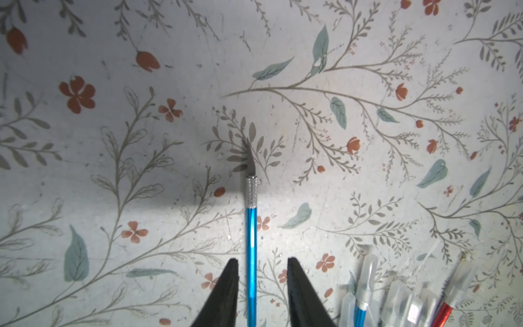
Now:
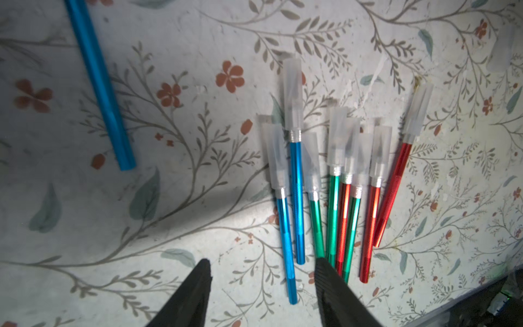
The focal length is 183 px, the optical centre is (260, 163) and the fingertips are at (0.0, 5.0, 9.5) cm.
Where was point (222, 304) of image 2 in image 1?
out of view
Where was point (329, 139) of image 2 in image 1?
[386, 300]
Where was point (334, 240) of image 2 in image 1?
out of view
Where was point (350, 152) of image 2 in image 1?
[402, 313]
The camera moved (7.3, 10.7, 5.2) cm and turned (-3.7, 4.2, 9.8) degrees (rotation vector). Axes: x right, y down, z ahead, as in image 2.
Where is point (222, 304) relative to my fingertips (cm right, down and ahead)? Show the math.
In image 1: out of view, so can't triangulate
Depth by eye ≈ 13.9 cm
Right of the camera ≈ -2.9 cm
Down from the camera ≈ 10.1 cm
From the fingertips = (right, down, depth) - fingertips = (-2.9, 10.1, 13.9) - (0.0, 5.0, 9.5) = (-2.9, 5.1, 4.4) cm
Between the fingers? no
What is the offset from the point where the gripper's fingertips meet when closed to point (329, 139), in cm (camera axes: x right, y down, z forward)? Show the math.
In image 1: (386, 300)
Lens distortion: small, but non-square pixels can throw off triangulation
Depth by eye ≈ 13.6 cm
Right of the camera ≈ 5.1 cm
Down from the camera ≈ -1.6 cm
From the fingertips = (right, down, depth) - fingertips = (5.1, -1.6, 13.6) - (0.0, 5.0, 9.5) = (5.1, -6.6, 4.1) cm
Between the fingers? no
